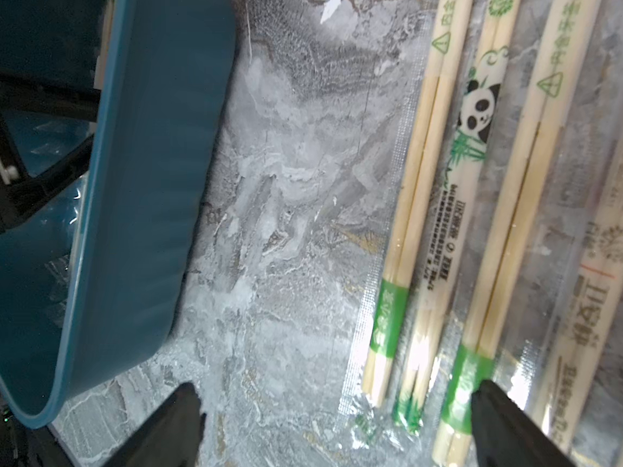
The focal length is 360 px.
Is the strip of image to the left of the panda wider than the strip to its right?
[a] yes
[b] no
[a]
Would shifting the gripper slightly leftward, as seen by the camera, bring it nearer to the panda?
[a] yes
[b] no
[b]
